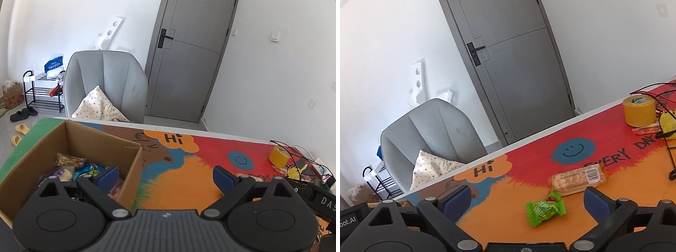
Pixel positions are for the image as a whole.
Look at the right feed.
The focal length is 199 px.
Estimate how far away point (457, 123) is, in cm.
89.5
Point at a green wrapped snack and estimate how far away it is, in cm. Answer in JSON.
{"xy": [545, 207], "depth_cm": 27.6}
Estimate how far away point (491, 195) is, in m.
0.38
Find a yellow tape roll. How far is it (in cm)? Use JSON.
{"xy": [639, 111], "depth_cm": 37.5}
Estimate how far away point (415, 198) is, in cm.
46.7
